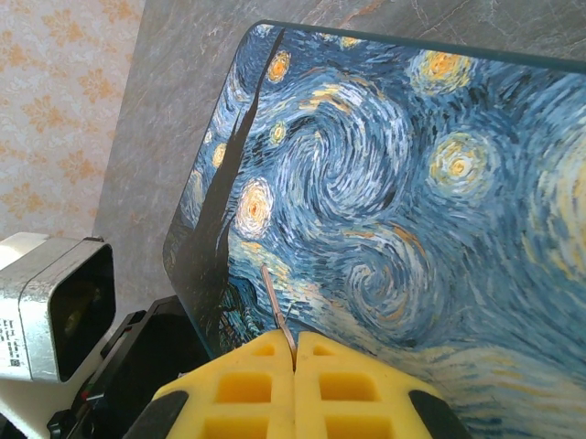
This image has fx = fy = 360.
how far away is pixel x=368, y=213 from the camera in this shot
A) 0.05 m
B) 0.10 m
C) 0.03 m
B) 0.10 m

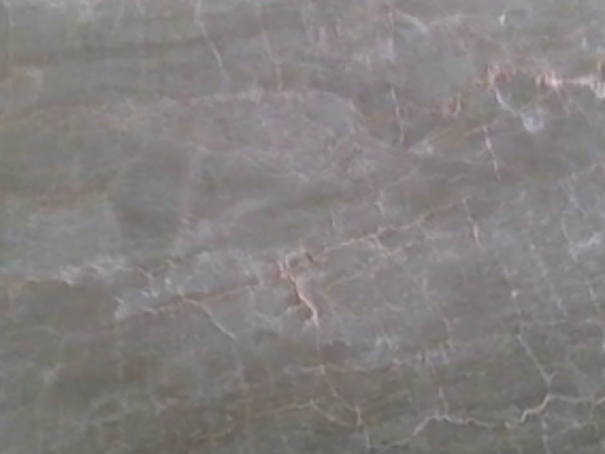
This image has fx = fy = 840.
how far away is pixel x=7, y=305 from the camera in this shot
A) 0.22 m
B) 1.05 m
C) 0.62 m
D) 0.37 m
A) 0.22 m

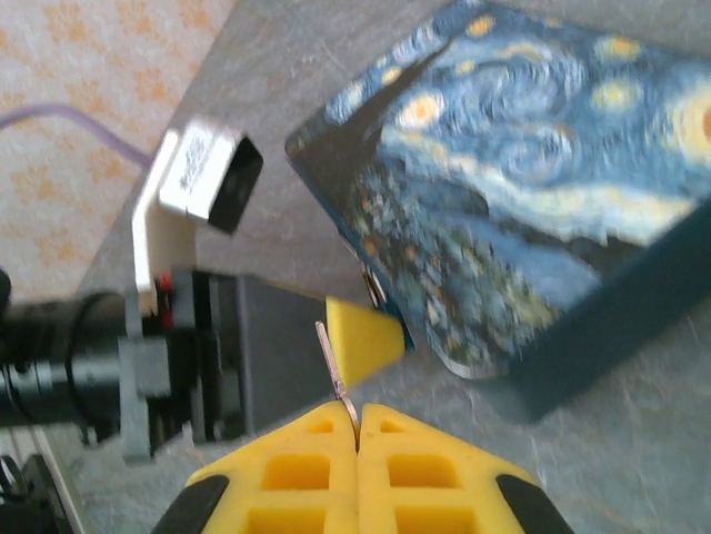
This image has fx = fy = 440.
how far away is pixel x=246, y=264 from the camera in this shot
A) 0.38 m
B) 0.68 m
A) 0.38 m

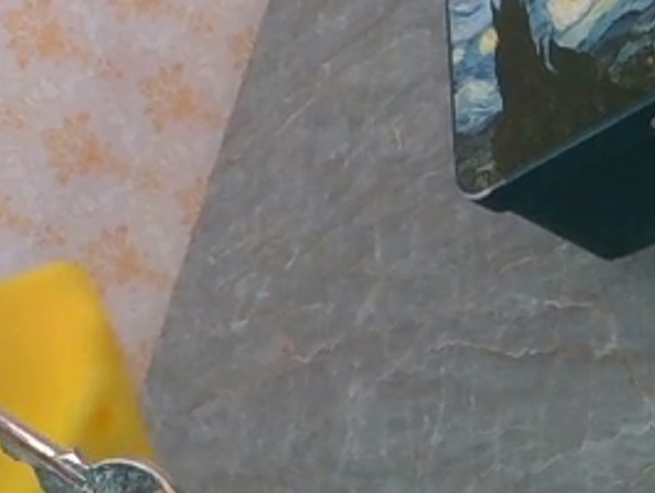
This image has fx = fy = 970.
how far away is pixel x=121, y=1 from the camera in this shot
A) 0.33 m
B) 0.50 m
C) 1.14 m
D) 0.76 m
D) 0.76 m

